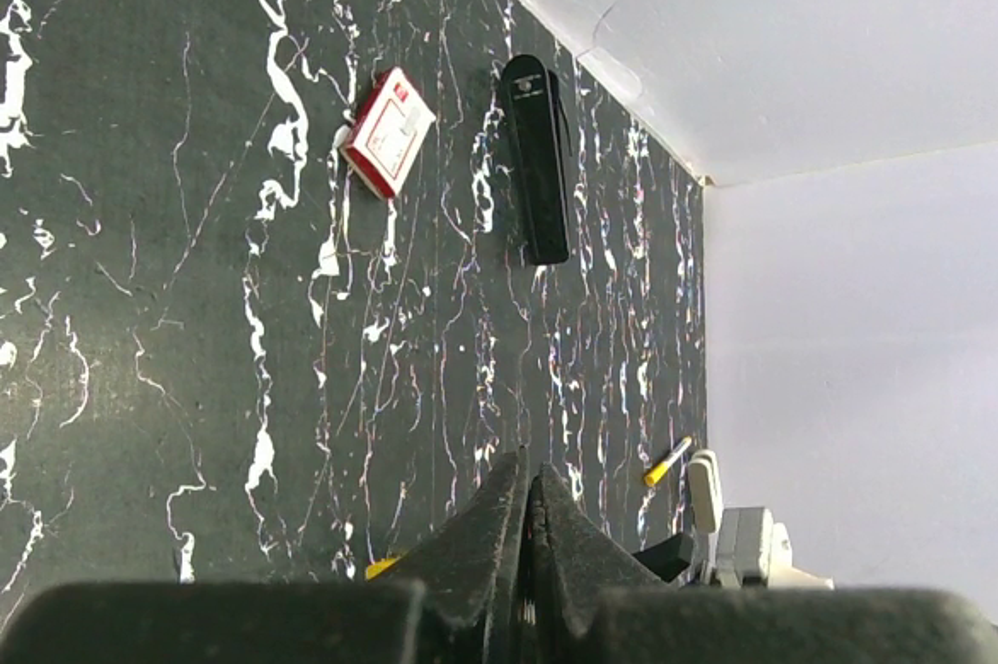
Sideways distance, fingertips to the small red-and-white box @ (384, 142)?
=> left 8.4 cm
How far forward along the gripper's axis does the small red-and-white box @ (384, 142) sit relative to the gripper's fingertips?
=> 26.3 cm
